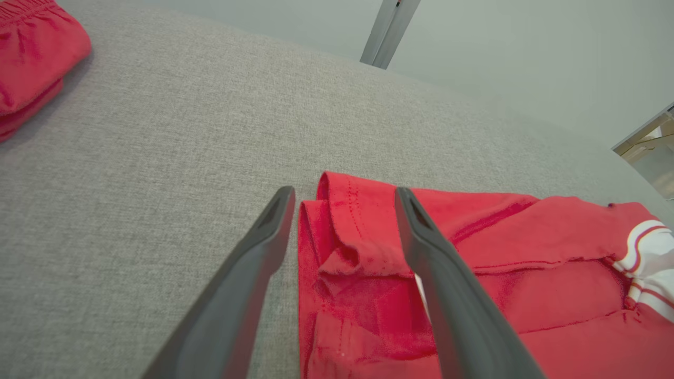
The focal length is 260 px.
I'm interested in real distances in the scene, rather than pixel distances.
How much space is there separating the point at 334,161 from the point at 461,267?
0.128 meters

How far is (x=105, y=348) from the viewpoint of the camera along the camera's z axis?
0.094 m

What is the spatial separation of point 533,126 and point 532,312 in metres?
0.335

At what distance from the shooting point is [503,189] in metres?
0.232

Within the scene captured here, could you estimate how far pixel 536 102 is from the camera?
0.733 meters

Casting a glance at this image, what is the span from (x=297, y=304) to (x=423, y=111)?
241mm

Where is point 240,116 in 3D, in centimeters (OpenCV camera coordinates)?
(-6.9, -4.7, 18.7)

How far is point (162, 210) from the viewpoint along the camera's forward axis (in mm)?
130

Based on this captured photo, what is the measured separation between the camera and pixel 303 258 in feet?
0.446

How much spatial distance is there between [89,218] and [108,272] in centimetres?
3.0

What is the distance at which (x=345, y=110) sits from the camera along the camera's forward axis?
233mm

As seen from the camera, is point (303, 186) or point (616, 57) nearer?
point (303, 186)

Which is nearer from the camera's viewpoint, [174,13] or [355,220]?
[355,220]

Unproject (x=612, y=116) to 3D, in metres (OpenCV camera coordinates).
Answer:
(0.897, -0.211, 0.787)

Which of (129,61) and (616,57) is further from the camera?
(616,57)

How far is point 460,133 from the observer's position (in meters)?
0.277

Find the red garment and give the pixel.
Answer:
(32, 58)

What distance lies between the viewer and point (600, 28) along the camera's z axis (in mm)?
581
